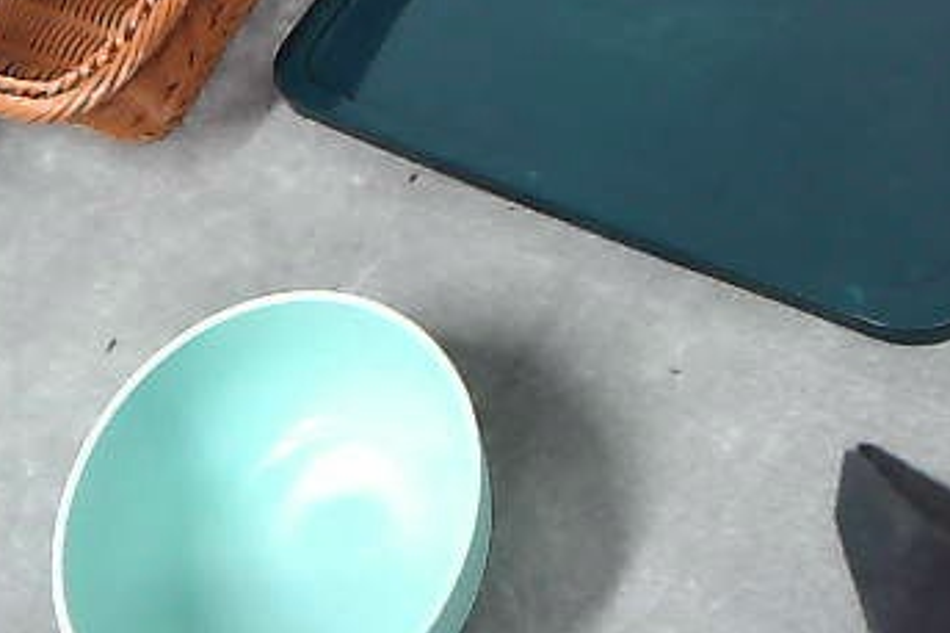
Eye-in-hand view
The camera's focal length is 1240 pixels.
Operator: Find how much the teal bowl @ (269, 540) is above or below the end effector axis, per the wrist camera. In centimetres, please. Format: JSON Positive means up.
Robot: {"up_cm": -15.7}
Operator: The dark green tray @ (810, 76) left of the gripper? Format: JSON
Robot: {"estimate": false}
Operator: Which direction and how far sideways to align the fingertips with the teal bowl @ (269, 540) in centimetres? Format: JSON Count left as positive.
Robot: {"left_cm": 3.4}
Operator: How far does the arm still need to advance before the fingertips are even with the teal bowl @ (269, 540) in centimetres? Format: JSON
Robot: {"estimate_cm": 20.1}
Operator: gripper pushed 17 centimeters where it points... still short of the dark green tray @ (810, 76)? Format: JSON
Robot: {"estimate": true}
